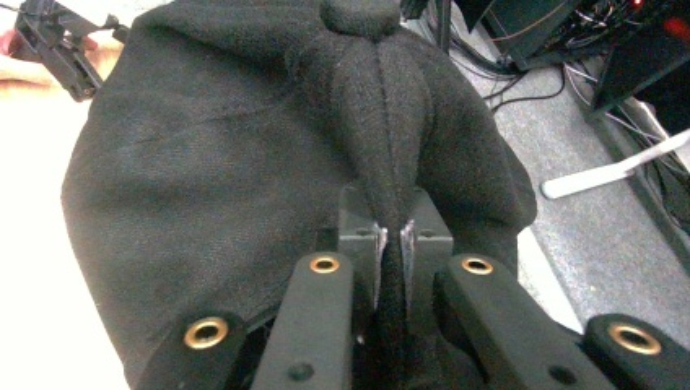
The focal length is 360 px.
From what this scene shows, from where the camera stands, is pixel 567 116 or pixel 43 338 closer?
pixel 43 338

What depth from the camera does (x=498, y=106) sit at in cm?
151.1

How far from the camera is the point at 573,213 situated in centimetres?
138.9

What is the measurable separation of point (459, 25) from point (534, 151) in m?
0.68

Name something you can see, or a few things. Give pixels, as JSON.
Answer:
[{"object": "cap", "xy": [383, 138]}]

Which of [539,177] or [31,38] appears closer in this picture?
[31,38]

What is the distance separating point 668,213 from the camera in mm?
1519

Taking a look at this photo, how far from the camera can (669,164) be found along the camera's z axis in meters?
1.64

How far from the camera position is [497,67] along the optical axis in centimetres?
157.3

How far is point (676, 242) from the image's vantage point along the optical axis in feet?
4.80

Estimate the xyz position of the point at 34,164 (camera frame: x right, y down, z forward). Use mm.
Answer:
(-351, -34, 398)

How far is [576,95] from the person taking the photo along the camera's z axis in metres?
1.68

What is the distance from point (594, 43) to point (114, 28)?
1974 mm

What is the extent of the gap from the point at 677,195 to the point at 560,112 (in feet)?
2.08

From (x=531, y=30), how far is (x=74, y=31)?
156.7cm

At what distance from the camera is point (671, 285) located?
1.37 metres

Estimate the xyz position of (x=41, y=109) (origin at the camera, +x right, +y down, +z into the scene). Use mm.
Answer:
(-364, -102, 422)

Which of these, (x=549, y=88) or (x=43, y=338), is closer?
(x=43, y=338)
